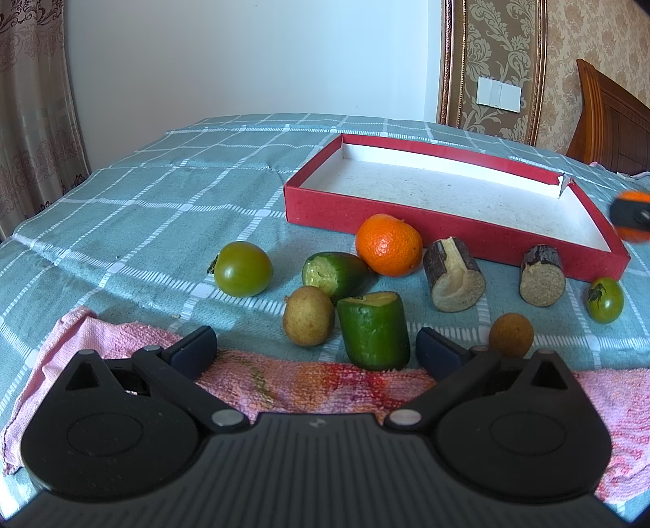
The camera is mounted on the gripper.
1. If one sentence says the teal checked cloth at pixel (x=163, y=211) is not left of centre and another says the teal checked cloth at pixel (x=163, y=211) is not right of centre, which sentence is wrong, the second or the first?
the first
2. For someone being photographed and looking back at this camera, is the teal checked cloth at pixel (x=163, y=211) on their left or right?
right
